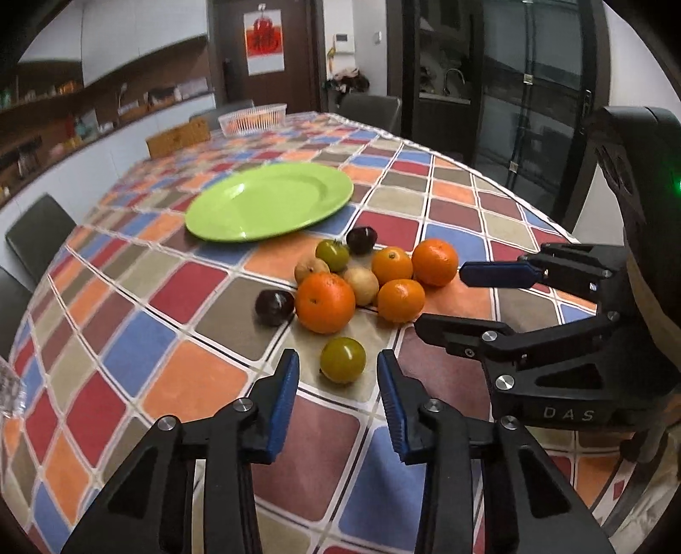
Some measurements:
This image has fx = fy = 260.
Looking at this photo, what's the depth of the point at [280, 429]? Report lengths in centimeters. about 7.9 centimeters
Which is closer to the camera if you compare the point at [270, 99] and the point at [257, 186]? the point at [257, 186]
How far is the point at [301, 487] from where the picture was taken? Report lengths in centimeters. about 10.8 centimeters
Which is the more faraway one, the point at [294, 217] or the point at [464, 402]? the point at [294, 217]
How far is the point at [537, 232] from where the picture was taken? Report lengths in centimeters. about 27.5 centimeters
